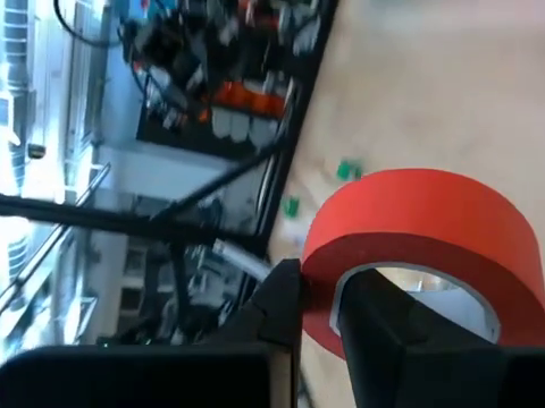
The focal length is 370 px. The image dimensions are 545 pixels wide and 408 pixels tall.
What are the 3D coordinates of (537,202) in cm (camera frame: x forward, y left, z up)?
(20.2, -15.0, 0.1)

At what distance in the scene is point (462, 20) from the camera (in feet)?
0.966

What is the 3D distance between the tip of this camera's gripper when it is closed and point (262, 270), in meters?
0.590

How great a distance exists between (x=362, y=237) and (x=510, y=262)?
30mm

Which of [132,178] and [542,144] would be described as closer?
[542,144]

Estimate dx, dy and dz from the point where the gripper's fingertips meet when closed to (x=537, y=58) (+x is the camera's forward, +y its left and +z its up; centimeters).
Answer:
(11.0, -14.9, 10.8)

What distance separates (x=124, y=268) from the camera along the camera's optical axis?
4.308 m

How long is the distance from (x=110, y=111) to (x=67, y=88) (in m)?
0.506

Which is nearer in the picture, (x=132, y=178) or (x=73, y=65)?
(x=73, y=65)

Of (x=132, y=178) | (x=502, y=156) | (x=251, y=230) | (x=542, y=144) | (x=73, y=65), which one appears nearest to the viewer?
(x=542, y=144)

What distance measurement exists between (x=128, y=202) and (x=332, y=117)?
4463 mm

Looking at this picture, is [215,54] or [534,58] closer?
[534,58]

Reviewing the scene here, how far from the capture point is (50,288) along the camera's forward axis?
4.225 meters

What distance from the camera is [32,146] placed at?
3969 millimetres

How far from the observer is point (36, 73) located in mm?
3766

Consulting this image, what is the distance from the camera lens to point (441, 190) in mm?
81

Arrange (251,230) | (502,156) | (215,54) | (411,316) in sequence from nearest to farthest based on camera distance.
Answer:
(411,316) < (502,156) < (215,54) < (251,230)

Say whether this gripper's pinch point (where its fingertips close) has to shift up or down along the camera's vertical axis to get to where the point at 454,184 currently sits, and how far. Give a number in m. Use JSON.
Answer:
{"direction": "up", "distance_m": 0.024}

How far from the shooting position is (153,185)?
4572 millimetres

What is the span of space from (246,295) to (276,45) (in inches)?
20.27

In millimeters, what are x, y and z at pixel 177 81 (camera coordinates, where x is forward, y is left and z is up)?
(487, 125, 163)

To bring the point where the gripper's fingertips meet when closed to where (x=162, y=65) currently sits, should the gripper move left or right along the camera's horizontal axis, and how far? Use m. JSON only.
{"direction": "left", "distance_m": 0.157}

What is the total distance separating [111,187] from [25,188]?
882mm

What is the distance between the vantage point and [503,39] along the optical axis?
24.8 centimetres

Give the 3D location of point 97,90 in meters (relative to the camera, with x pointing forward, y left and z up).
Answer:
(4.195, 1.996, 1.301)

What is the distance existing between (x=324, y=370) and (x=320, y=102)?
0.412 m

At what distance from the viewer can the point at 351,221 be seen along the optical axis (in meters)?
0.083
